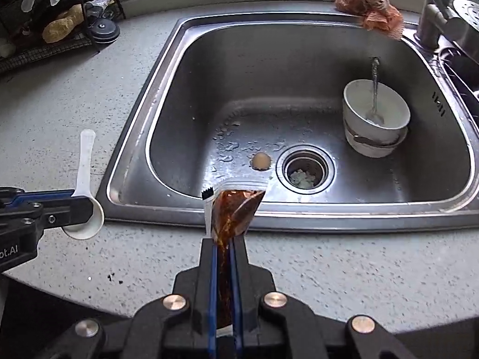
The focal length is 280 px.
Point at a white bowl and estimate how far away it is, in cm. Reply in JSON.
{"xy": [392, 107], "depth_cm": 41.7}
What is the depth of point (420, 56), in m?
0.342
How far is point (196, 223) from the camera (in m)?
0.236
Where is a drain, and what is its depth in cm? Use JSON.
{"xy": [305, 169], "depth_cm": 49.6}
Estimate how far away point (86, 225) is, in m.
0.157
